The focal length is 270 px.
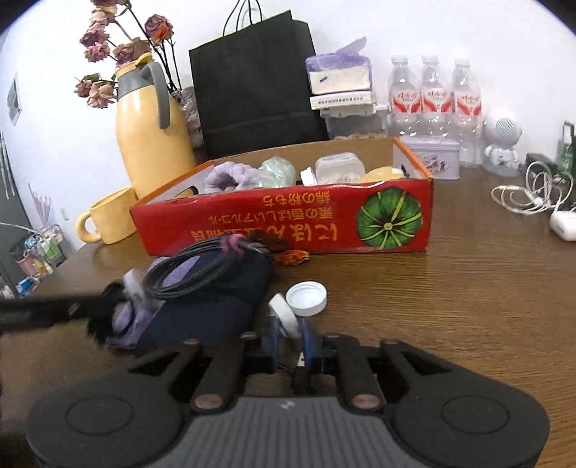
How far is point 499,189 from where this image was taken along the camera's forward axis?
30.0 centimetres

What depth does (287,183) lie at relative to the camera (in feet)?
1.179

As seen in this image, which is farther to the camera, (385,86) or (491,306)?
(385,86)

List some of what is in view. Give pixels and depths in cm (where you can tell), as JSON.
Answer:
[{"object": "black paper bag", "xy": [256, 79], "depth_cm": 40.7}, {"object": "red cardboard box", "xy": [288, 223], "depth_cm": 23.6}, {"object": "dark blue case", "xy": [209, 302], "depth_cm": 17.6}, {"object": "white bottle cap", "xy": [286, 317], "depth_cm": 15.6}, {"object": "coiled braided cable", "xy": [194, 270]}]

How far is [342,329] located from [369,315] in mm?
23

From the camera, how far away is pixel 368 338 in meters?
0.162

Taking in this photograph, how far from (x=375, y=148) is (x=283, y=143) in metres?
0.173

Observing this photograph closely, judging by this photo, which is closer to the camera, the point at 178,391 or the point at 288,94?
the point at 178,391

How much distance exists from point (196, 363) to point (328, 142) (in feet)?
1.277

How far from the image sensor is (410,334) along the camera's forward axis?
0.155m

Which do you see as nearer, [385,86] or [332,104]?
[332,104]

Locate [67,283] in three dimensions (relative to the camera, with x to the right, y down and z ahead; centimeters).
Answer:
(-35.7, 4.1, 31.7)

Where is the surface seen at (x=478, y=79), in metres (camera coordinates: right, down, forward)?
(0.363, -0.345, 0.329)

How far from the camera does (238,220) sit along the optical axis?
0.804 feet

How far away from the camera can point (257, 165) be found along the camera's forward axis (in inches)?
16.95

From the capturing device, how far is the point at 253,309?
19.2 cm

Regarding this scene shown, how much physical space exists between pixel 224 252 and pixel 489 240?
0.255 metres

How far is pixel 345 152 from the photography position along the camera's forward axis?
39.2 centimetres
